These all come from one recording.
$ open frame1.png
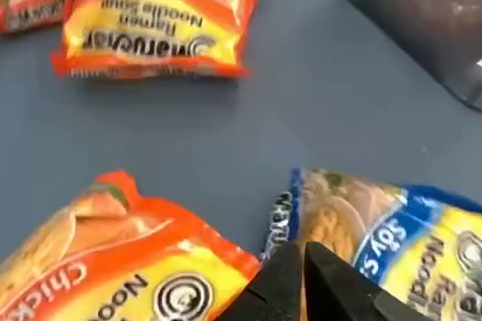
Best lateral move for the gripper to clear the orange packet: right.
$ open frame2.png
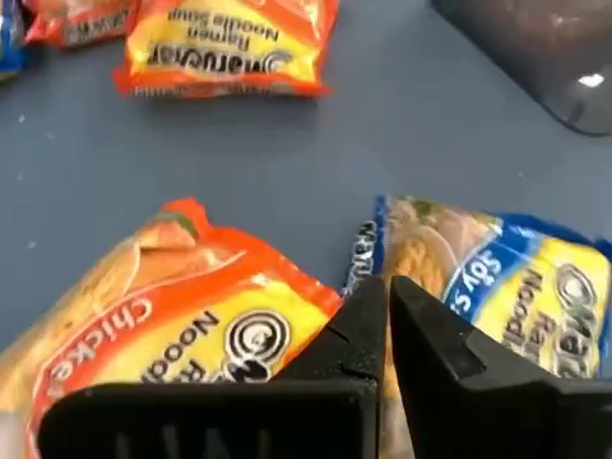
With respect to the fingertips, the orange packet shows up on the left side of the frame.
